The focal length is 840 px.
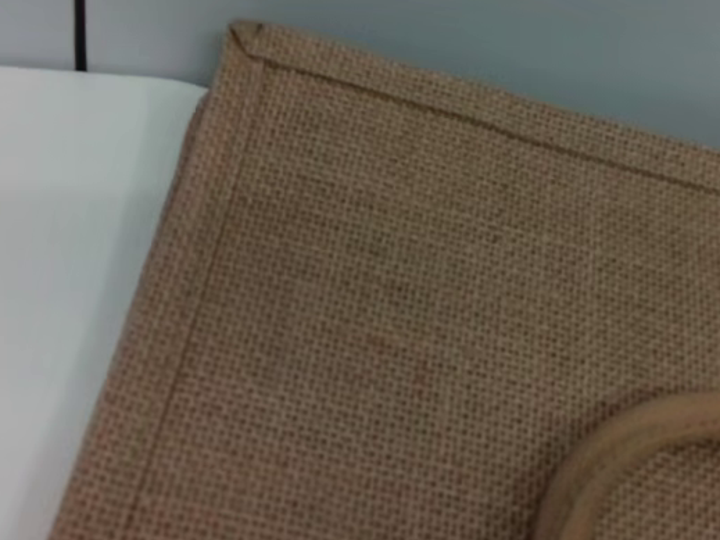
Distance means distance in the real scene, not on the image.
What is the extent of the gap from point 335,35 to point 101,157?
0.262 feet

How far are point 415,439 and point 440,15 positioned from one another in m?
0.127

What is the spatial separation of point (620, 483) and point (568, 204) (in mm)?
84

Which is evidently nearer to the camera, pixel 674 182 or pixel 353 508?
pixel 353 508

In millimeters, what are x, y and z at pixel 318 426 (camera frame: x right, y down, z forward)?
(-10, 39, 210)

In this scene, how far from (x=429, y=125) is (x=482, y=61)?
31mm

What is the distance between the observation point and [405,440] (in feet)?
0.697

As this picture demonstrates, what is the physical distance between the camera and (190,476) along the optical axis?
0.199 meters

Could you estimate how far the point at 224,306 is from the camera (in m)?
0.221

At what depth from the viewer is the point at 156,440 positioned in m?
0.201

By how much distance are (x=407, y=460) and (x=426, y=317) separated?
4.0 cm

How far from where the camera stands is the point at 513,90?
278 mm

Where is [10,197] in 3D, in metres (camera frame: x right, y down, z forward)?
(-0.098, -0.020, 0.240)

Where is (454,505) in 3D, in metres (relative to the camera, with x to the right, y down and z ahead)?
(0.023, 0.058, 0.206)

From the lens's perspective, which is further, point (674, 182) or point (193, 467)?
point (674, 182)

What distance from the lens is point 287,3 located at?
9.91 inches

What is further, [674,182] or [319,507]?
[674,182]

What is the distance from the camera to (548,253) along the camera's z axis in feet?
0.806

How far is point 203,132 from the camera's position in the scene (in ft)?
0.797

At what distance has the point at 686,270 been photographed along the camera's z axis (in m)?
0.252

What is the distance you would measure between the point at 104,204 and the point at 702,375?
0.175 m
